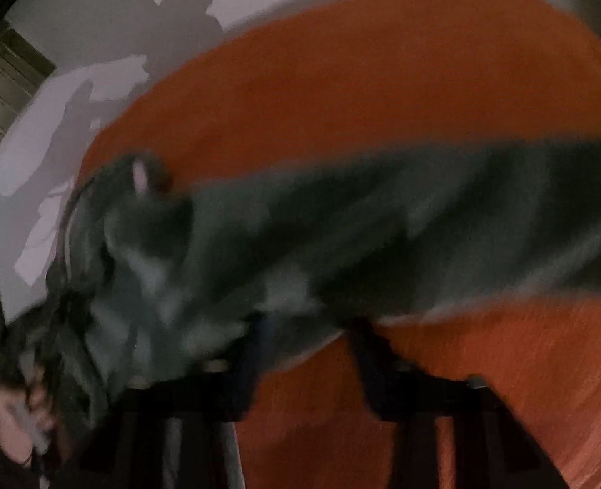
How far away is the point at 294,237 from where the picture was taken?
14.1 cm

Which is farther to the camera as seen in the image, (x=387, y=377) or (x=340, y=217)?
(x=340, y=217)

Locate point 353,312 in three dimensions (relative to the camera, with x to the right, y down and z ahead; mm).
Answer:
(27, 35, 126)

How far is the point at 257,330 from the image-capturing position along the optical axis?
4.64 inches

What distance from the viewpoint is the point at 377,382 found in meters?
0.080

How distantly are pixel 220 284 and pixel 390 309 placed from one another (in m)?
0.099

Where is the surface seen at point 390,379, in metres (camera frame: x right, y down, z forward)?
(0.030, 0.046, 0.075)

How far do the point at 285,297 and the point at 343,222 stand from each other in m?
0.050

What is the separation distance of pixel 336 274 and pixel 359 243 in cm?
2.0

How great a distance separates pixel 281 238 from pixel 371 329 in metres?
0.069

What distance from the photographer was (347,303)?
0.128m

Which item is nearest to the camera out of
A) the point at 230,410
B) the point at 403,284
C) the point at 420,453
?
the point at 420,453

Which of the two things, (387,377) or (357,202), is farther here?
(357,202)

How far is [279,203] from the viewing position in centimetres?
14.8

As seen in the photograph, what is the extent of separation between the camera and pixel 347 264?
0.423 ft

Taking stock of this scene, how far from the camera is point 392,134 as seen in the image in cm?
15.7

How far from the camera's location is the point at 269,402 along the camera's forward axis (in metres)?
0.142
